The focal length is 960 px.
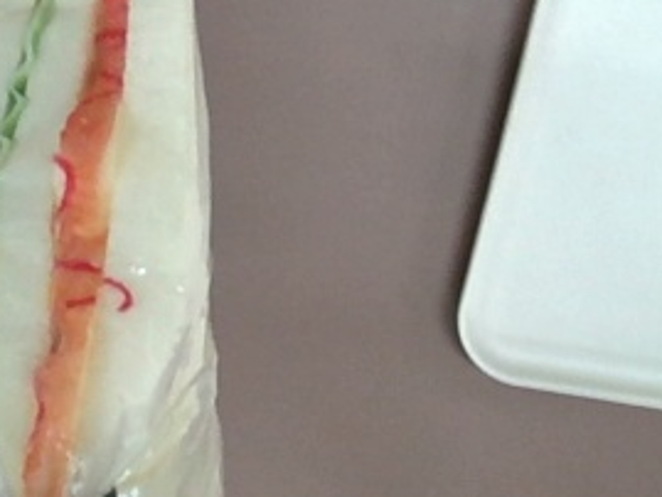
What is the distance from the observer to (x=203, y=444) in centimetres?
15.9

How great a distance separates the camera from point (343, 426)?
0.48 meters

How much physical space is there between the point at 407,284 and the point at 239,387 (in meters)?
0.10

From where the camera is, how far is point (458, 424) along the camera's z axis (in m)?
0.48

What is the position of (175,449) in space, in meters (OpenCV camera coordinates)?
(-0.025, 0.032, 0.151)

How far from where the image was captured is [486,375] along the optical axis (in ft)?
1.56

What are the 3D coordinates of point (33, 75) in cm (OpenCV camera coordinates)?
(-5.6, -3.3, 17.3)

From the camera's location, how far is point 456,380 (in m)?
0.48

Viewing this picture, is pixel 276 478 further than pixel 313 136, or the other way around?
pixel 276 478

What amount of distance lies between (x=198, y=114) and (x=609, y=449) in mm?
376

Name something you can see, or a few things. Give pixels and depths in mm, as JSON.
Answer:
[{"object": "sandwich", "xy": [77, 276], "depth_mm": 146}]

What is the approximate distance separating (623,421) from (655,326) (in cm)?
5.2

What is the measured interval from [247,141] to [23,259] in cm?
28.3

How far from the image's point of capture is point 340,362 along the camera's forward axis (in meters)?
0.47

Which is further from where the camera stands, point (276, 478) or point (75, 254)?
point (276, 478)

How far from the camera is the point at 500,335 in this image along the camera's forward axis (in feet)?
1.53

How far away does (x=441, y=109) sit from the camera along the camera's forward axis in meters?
0.42
